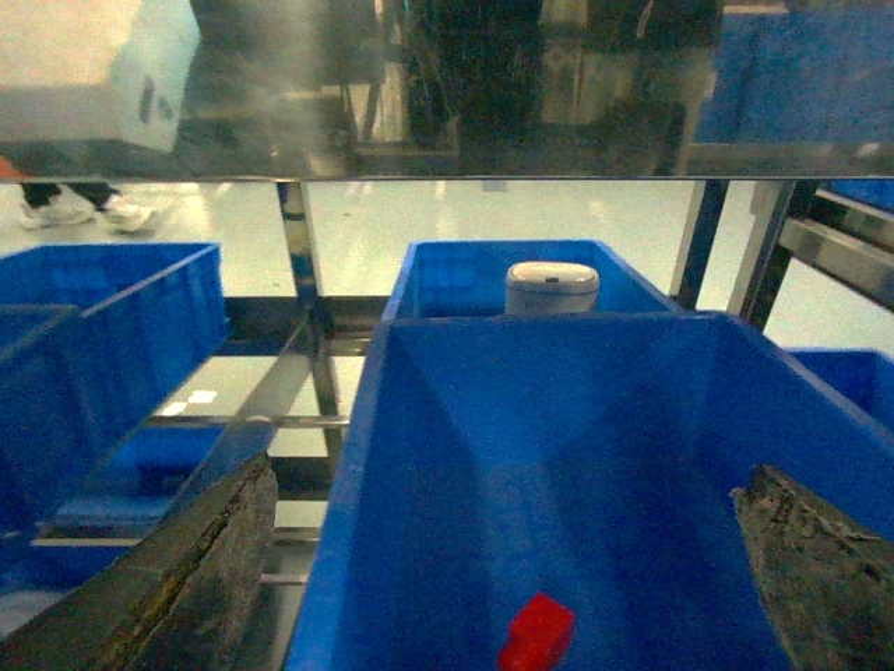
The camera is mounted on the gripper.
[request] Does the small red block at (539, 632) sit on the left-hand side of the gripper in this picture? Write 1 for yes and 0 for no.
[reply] 0
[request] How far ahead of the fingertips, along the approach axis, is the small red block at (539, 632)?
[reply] 156 millimetres forward.
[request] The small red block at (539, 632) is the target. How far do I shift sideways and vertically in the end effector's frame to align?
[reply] 42 millimetres right; 289 millimetres down.
